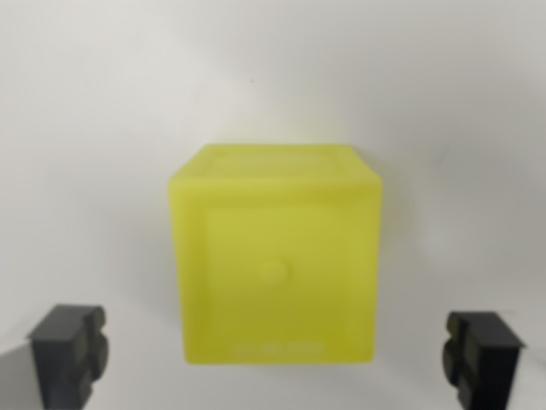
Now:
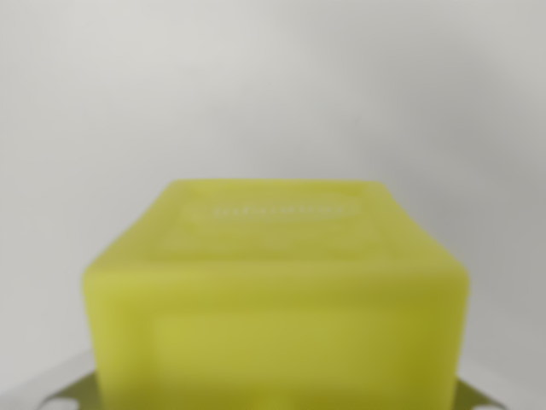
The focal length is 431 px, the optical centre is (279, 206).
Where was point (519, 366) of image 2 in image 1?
out of view
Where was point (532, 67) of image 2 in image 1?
out of view
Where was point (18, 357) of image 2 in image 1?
out of view
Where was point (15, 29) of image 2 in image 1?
out of view
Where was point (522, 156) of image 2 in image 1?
out of view
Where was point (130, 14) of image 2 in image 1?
out of view
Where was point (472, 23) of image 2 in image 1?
out of view
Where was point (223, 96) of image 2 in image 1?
[156, 112]
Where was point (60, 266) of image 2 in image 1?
out of view
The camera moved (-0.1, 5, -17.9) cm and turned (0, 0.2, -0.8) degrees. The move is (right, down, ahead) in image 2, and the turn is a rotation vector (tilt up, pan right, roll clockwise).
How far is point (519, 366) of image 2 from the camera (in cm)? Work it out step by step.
Same point in image 1: out of view, so can't triangulate
Depth ≈ 39.8 cm
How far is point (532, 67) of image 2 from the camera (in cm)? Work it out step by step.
Same point in image 1: out of view, so can't triangulate
Depth ≈ 33.0 cm
